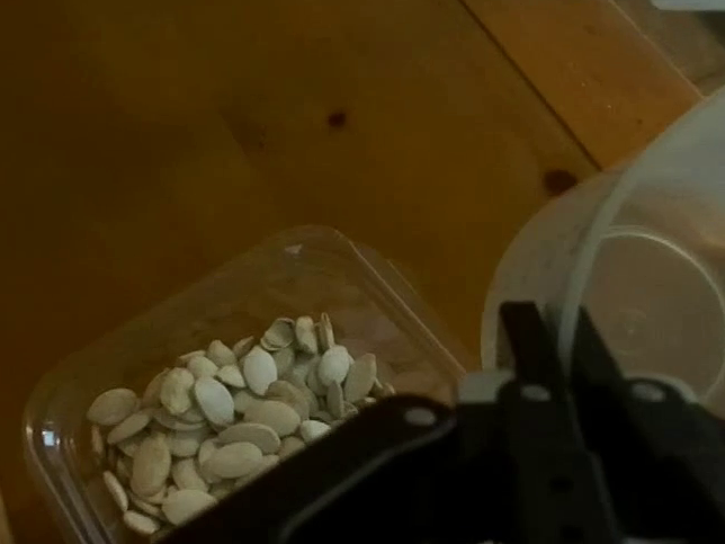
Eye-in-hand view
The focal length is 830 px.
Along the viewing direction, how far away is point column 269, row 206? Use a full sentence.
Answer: Point column 269, row 206 appears at a camera distance of 42.1 centimeters.
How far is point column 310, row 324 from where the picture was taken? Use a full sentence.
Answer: The distance between the lens and point column 310, row 324 is 34.8 centimeters.
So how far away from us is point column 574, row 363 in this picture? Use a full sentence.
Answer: In camera coordinates, point column 574, row 363 has a depth of 14.0 centimeters.
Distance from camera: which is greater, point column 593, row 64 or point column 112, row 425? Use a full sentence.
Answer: As for point column 593, row 64 and point column 112, row 425, the farther away is point column 593, row 64.
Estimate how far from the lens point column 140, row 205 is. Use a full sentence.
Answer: Seen from the camera, point column 140, row 205 lies at a depth of 42.5 centimeters.
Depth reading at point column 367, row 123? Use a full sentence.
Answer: Looking through the camera, point column 367, row 123 is about 44.6 centimeters away.
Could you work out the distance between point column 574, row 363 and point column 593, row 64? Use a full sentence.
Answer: Measured point to point, point column 574, row 363 and point column 593, row 64 are 36.0 centimeters apart.
